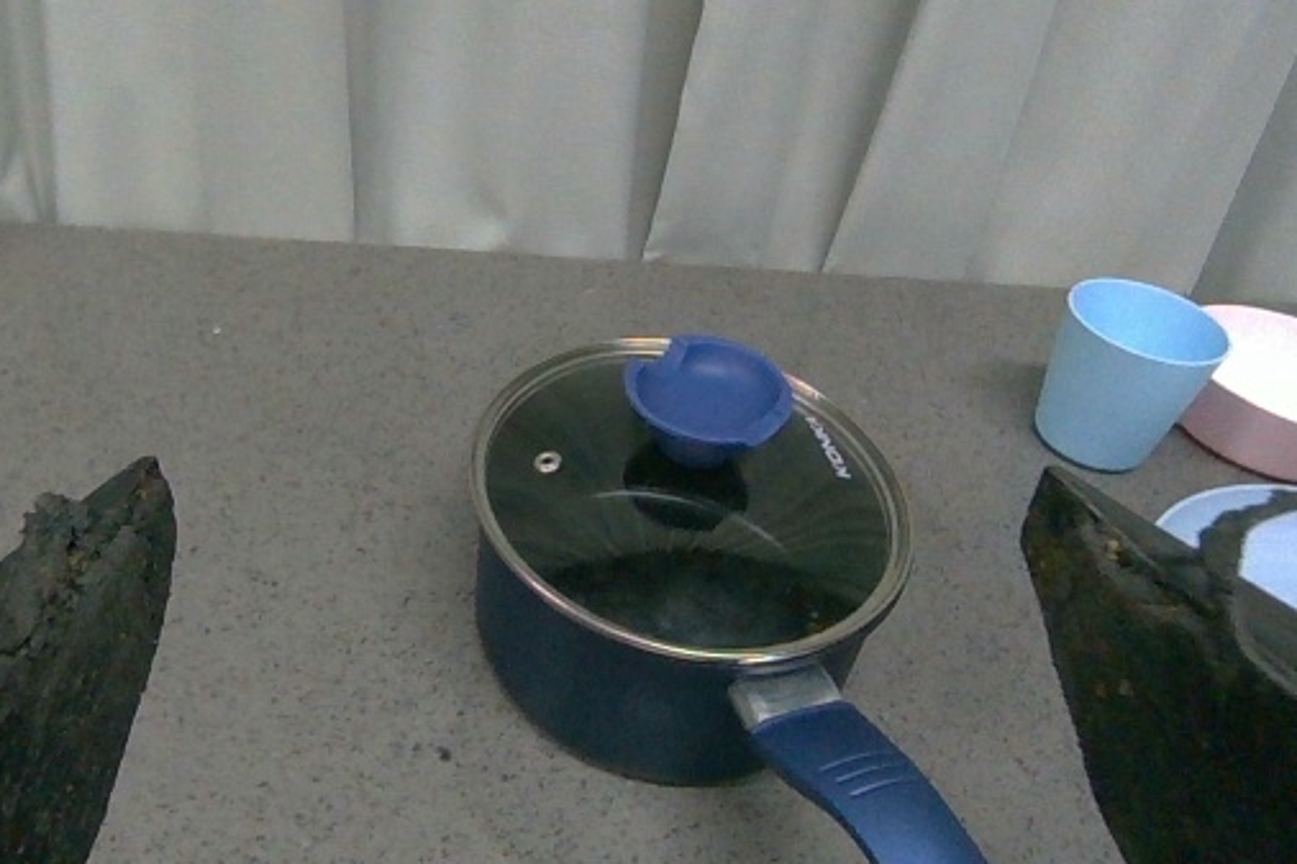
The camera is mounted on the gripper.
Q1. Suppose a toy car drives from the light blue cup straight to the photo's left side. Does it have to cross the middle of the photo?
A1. yes

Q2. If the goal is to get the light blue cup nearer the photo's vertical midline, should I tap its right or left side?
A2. right

